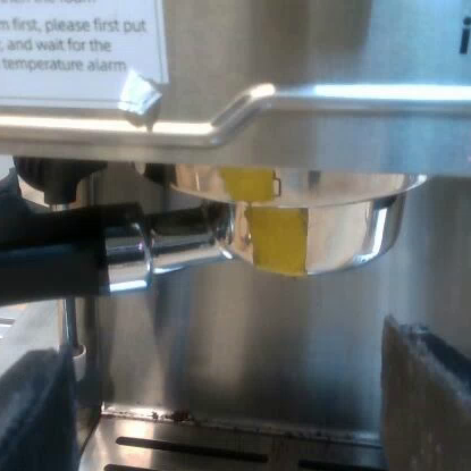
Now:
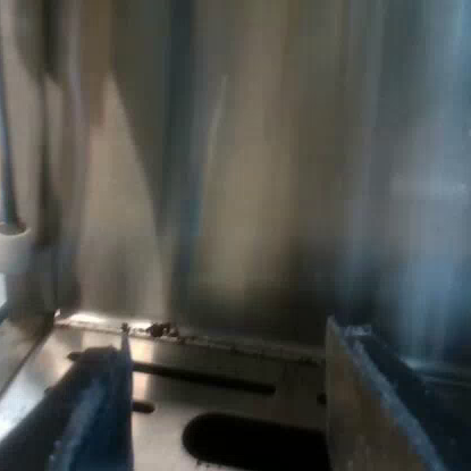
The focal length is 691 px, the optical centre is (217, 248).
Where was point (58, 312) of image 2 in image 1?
[103, 405]
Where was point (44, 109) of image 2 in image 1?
hidden
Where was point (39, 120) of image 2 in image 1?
hidden
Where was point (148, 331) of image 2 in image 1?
[171, 418]
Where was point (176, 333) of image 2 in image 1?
[192, 418]
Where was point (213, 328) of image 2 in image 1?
[220, 413]
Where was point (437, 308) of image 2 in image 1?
[377, 394]
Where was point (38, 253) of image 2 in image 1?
[88, 366]
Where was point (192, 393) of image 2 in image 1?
[209, 464]
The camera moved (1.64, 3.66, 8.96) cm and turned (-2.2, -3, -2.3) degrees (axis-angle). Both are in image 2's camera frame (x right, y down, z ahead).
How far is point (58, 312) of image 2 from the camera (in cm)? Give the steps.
Same point in image 1: (103, 405)
Lens distortion: small
Corrected for the turn = (103, 405) rotated by (2.2, 3, 2.3) degrees = (135, 372)
Disparity in x = 135 − 58 = 77 px
Pixels from centre = 135 − 217 = -82 px
Depth = (focal length × move right − pixels from centre × move ahead) ÷ disparity = (691 × 1.64 − (-82) × 8.96) ÷ 77 = (1133.24 − (-734.72)) ÷ 77 = 1867.96 ÷ 77 = 24.3 cm
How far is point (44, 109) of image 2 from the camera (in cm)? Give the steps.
Same point in image 1: hidden, so can't triangulate
Depth by eye ≈ 20.8 cm
